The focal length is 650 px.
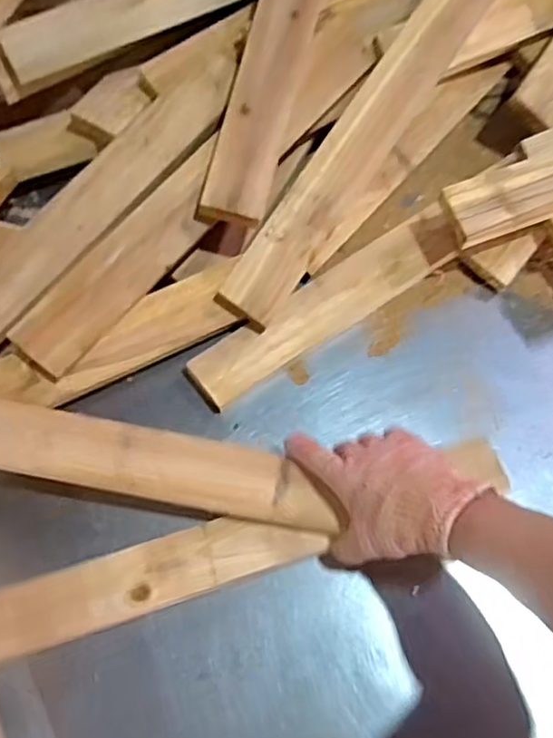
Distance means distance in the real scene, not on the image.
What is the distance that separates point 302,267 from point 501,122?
1.061 feet

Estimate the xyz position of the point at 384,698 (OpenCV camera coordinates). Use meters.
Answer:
(0.096, 0.292, 0.534)

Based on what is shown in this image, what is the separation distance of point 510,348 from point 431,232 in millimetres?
150

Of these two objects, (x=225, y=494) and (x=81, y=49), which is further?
(x=81, y=49)

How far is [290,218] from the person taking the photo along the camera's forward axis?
67.9 centimetres

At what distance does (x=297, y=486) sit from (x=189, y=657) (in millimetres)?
181

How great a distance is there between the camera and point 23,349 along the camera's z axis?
24.03 inches

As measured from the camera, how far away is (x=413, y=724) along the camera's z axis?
20.81 inches

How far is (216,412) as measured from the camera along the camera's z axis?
65.1 cm

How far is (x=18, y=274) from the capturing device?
65.9cm

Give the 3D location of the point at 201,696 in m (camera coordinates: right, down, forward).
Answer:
(-0.066, 0.288, 0.529)

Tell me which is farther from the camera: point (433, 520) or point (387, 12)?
point (387, 12)

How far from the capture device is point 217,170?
656mm

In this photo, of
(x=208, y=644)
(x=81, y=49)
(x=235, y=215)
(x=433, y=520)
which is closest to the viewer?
(x=433, y=520)

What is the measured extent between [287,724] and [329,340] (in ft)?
1.232

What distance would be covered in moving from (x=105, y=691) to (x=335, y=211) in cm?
51.8

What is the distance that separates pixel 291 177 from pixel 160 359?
223 millimetres

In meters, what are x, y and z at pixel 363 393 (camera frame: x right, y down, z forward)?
(0.090, 0.028, 0.671)

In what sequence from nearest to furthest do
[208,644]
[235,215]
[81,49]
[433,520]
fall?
[433,520] < [208,644] < [235,215] < [81,49]

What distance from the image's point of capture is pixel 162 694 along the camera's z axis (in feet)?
1.742

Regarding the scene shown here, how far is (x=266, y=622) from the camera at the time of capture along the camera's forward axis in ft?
1.841

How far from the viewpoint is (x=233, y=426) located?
2.135 feet

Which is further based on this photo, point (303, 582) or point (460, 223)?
point (460, 223)
